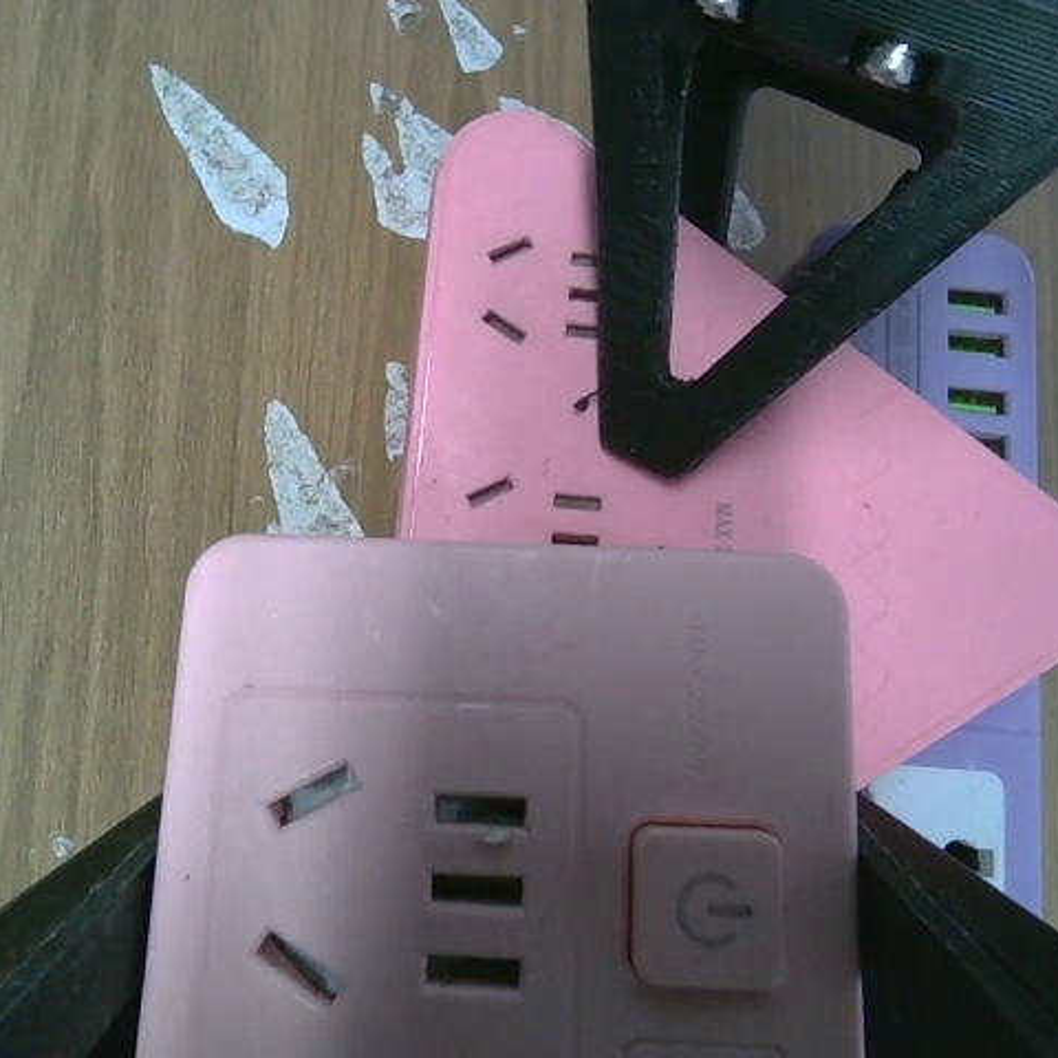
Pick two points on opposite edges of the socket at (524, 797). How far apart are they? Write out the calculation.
True size ≈ 6.0 cm
Opposite edges: (164, 797), (854, 797)
Apparent size = 854 - 164 = 690 px
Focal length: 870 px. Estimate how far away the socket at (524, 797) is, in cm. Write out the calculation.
Depth = focal length · true size / apparent size = 870 · 6.0 / 690 = 7.6 cm
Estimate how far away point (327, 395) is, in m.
0.163
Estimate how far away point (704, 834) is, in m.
0.072
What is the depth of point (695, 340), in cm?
14.6
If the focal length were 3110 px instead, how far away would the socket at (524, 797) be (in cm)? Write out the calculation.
Depth = focal length · true size / apparent size = 3110 · 6.0 / 690 = 27.0 cm
